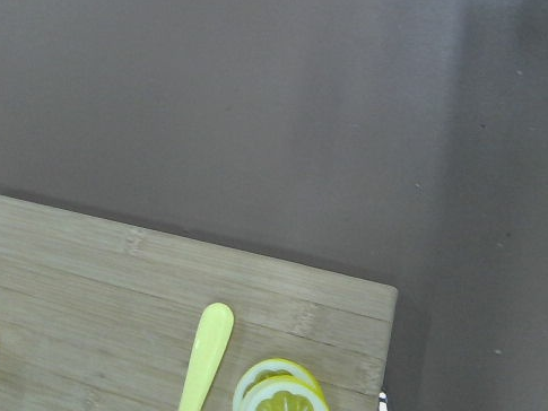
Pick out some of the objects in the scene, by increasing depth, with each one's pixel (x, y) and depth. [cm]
- lemon slice: [264, 369]; 32.4 cm
- yellow knife: [215, 328]; 33.8 cm

